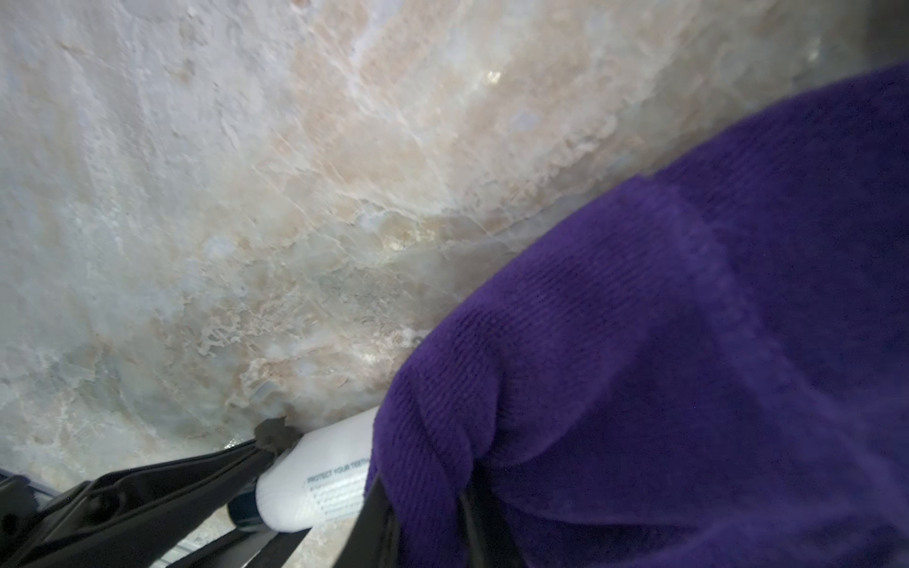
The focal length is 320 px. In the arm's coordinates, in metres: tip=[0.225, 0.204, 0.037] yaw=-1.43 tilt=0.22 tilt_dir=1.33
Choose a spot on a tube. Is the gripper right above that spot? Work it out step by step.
Tube: at (320, 472)
Going straight down, the gripper lands at: (457, 397)
Gap right in the picture ≈ -0.048 m
Gap up in the picture ≈ -0.023 m
Picture right, in the arm's axes = (cos(yaw), sin(yaw)) = (cos(-1.43), sin(-1.43)) = (0.140, -0.990)
Picture up, in the arm's axes = (-sin(yaw), cos(yaw)) = (0.990, 0.140)
Move = gap right × picture right + gap up × picture up = -0.048 × (0.140, -0.990) + (-0.023) × (0.990, 0.140) = (-0.029, 0.044) m
Goal = tip + move = (0.225, 0.204) + (-0.029, 0.044) = (0.196, 0.248) m
Distance to move = √((-0.029)² + 0.044²) = 0.053 m
Lined up (within 0.02 m)? 0.053 ≥ 0.02, so no
